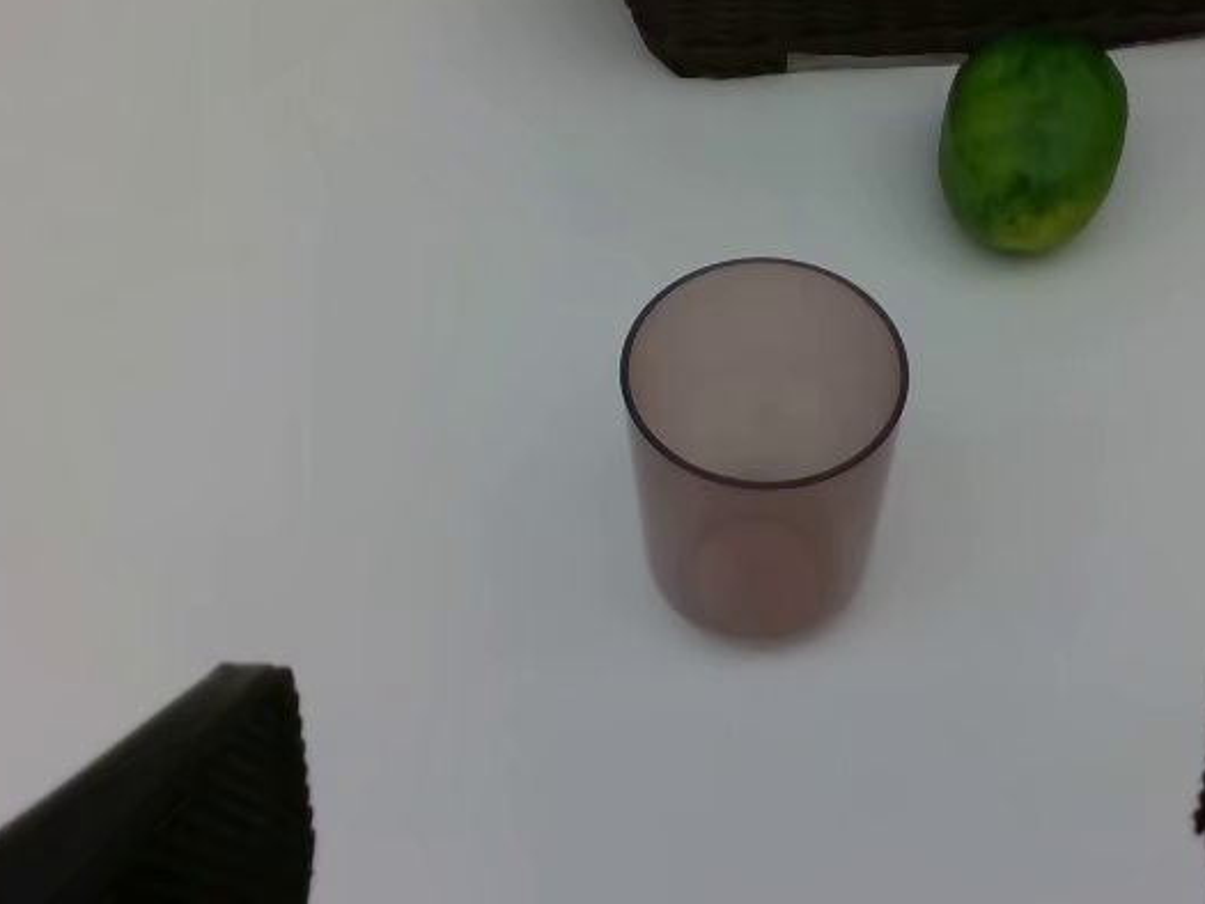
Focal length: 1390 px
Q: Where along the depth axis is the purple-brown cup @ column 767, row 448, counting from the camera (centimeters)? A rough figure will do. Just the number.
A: 39
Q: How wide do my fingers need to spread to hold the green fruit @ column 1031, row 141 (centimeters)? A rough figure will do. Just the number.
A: 6
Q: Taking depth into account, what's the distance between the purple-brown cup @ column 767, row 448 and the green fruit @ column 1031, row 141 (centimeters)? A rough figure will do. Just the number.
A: 14
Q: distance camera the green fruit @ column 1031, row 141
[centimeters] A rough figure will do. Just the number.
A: 45
